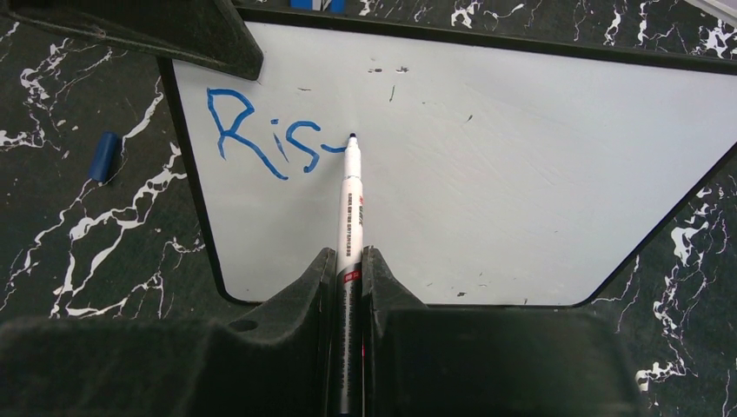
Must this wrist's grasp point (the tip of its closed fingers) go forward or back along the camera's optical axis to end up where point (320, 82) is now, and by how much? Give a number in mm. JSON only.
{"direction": "forward", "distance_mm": 20}

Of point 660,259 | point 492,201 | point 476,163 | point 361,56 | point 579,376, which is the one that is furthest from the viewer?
point 660,259

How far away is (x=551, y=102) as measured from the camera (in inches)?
7.17

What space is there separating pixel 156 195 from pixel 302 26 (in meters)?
0.23

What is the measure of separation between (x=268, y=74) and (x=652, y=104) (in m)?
0.19

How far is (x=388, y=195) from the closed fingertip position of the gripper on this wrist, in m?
0.08

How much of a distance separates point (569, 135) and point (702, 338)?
0.32 metres

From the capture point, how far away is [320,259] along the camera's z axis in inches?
5.16

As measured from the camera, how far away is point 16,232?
28.9cm

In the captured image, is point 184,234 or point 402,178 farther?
point 184,234

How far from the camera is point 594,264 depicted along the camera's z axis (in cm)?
27.8

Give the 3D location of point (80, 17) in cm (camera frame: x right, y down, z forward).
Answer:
(-9.9, -6.7, 12.7)

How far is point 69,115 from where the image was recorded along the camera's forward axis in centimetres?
31.1

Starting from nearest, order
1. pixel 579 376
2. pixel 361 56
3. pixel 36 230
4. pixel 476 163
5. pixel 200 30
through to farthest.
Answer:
1. pixel 579 376
2. pixel 200 30
3. pixel 361 56
4. pixel 476 163
5. pixel 36 230

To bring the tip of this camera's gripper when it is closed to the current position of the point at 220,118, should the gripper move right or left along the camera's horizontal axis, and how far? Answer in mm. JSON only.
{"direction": "left", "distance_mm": 62}

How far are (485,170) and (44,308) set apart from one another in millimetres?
333

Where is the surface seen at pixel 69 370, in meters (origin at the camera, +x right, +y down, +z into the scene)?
(-0.026, 0.013, 0.032)

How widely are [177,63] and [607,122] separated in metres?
0.21

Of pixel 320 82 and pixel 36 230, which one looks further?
pixel 36 230

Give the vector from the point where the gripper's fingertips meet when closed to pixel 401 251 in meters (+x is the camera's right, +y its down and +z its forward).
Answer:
(0.030, 0.009, 0.106)

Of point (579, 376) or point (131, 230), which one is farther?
point (131, 230)

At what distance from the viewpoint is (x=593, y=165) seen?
211mm

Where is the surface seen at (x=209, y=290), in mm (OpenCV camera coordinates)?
(-129, 63, 302)

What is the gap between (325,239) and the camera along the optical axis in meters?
0.24

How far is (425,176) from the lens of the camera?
8.31 inches

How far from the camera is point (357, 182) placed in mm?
164

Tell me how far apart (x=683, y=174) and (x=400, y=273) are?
0.18 m
